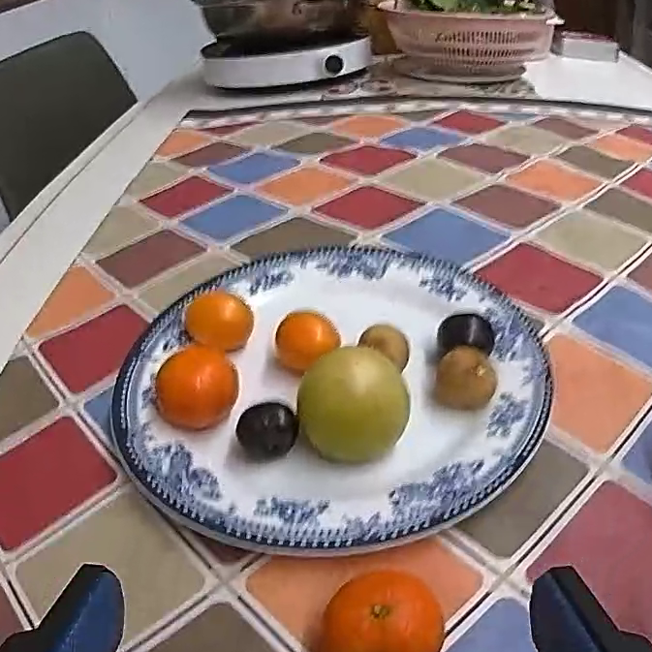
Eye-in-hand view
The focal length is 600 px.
In a Cartesian frame with y pointing up over the image, would subtracting the y of the big green-yellow fruit at [354, 403] from the y of the loose orange at [383, 629] give a negative or positive number?
negative
Taking the top-left corner as the origin, which would have the maximum y pixel coordinate, the big green-yellow fruit at [354, 403] or the loose orange at [383, 629]?
the loose orange
